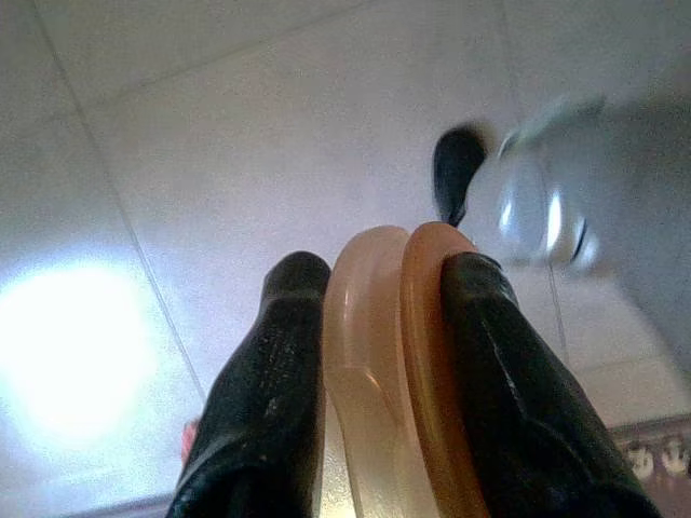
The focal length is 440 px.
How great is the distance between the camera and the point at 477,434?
0.06m

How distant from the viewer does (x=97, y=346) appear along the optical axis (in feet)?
2.36

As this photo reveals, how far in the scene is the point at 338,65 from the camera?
571 millimetres

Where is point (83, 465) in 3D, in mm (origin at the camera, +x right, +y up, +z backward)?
(-488, -379, -788)

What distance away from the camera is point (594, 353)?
0.65 m

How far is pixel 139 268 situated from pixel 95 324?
13.2 centimetres

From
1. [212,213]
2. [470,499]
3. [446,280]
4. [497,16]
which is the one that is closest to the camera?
[470,499]

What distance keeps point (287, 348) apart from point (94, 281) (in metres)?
0.74

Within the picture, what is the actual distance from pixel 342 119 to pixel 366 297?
0.54 m

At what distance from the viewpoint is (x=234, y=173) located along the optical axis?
2.045ft

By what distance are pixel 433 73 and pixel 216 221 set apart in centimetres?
36.7

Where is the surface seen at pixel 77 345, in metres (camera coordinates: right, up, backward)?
(-0.458, -0.147, -0.723)

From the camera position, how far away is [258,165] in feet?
2.02

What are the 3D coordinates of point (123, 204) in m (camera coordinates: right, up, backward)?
(-0.341, 0.080, -0.650)

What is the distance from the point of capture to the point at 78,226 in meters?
0.67

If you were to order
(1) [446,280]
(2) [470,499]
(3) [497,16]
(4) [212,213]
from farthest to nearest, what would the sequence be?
(4) [212,213], (3) [497,16], (1) [446,280], (2) [470,499]

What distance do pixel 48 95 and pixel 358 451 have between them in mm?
738

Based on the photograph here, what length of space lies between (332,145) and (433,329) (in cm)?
55.3

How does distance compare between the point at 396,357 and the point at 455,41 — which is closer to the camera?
the point at 396,357

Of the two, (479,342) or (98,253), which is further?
(98,253)

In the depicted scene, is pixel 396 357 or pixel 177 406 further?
pixel 177 406

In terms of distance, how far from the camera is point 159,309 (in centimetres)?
69.5

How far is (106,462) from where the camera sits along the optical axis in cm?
78.3
